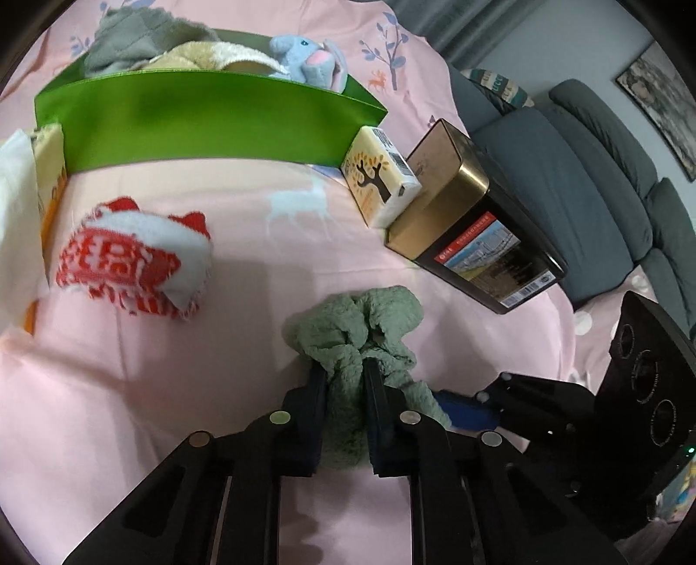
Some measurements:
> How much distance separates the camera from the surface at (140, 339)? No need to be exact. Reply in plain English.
9 cm.
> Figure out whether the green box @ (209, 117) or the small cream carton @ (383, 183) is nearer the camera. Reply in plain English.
Closer: the green box
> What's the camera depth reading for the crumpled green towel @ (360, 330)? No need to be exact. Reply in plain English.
12 cm from the camera.
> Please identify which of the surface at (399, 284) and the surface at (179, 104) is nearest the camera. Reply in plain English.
Should be the surface at (179, 104).
